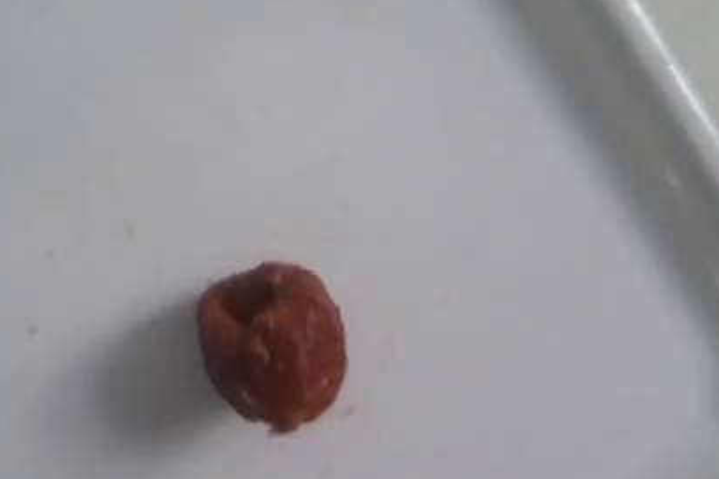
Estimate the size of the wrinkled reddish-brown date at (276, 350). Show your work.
Actual size ≈ 2.8 cm
Edge pixels: (246, 272), (304, 421)
Apparent size = √((304 - 246)² + (421 - 272)²) = 160 px
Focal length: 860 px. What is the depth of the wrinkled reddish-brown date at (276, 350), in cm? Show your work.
Depth = focal length × actual size / apparent size = 860 × 2.8 / 160 = 15.1 cm
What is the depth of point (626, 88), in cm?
17.0
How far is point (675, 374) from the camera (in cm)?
19.0
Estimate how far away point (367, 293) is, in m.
0.170
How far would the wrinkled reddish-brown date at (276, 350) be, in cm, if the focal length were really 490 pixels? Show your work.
Depth = focal length × actual size / apparent size = 490 × 2.8 / 160 = 8.6 cm
